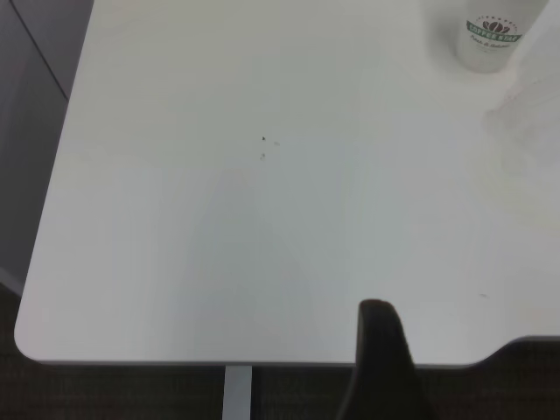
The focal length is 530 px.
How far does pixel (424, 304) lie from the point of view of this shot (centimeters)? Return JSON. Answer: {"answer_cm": 48.0}
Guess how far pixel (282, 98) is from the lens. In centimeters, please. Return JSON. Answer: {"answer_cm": 59.6}
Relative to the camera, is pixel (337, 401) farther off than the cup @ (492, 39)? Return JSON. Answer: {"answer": true}
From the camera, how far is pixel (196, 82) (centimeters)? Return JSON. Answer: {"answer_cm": 61.0}
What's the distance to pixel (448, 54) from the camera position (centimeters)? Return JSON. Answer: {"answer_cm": 62.0}
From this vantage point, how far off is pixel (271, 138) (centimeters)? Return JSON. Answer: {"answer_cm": 57.1}
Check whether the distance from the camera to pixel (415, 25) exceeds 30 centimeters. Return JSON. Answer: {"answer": true}
